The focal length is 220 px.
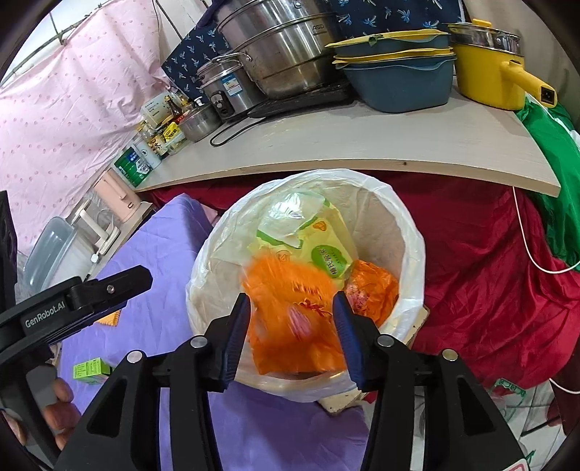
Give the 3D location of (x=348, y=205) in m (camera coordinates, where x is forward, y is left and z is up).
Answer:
(0.276, -0.072, 0.049)

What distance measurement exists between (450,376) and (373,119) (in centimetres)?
37.5

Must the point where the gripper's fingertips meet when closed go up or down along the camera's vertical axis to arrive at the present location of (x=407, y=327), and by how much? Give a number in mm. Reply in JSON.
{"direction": "down", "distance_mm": 20}

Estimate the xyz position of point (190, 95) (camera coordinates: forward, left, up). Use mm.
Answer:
(1029, 607, 886)

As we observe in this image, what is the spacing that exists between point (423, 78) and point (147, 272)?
16.49 inches

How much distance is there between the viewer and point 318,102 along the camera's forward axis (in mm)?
416

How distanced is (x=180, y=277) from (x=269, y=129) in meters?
0.376

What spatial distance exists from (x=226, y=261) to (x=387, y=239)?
0.669 ft

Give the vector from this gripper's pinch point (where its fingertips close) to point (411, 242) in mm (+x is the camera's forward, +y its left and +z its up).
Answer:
(36, -96, 37)

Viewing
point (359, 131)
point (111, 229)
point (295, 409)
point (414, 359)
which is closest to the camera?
point (414, 359)

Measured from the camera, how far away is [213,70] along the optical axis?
1.837 ft

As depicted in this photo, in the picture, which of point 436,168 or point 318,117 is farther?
point 318,117

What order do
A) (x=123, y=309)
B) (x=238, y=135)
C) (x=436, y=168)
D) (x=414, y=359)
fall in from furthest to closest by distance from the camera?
(x=238, y=135)
(x=123, y=309)
(x=436, y=168)
(x=414, y=359)

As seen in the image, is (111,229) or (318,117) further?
(111,229)

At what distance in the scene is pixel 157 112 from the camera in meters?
0.949

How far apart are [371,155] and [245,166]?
0.225 metres

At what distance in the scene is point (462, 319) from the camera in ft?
1.488

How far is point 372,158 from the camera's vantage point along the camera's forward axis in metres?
0.247

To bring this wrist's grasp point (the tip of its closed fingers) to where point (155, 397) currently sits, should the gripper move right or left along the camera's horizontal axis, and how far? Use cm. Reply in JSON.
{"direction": "left", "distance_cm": 5.0}

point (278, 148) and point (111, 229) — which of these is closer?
point (278, 148)

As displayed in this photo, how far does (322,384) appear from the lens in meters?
0.131

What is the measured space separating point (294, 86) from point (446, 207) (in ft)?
1.352

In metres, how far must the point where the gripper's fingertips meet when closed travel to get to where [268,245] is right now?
0.136

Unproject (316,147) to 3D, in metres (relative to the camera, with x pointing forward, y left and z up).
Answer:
(0.319, -0.038, 0.146)

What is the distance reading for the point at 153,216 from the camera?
0.553m

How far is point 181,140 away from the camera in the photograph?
33.43 inches

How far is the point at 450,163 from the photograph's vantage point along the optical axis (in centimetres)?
19.0
